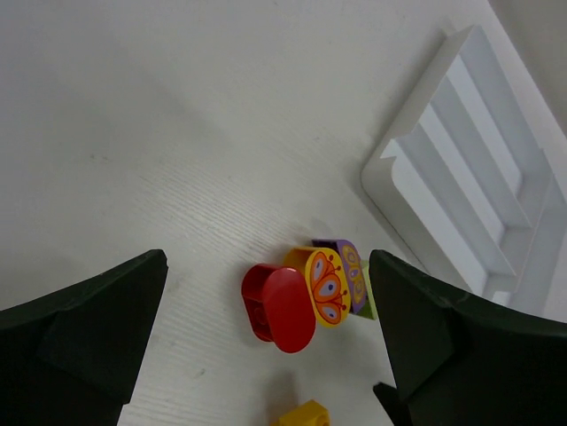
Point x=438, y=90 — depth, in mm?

387 mm

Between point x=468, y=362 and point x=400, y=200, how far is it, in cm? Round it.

25 cm

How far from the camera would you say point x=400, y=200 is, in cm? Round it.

31 cm

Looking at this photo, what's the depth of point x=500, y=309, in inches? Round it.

3 in

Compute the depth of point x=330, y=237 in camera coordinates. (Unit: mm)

311 mm

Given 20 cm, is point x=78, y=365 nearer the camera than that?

yes

